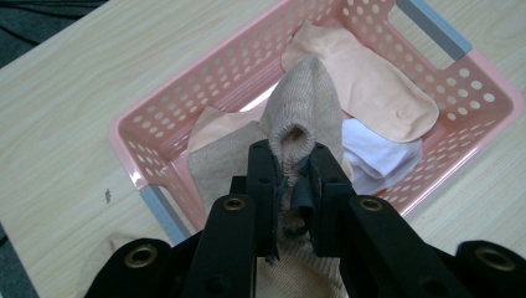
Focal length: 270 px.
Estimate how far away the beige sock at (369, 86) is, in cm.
29.7
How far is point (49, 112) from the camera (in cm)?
32.3
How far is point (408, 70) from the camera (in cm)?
29.3
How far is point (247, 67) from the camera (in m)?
0.303
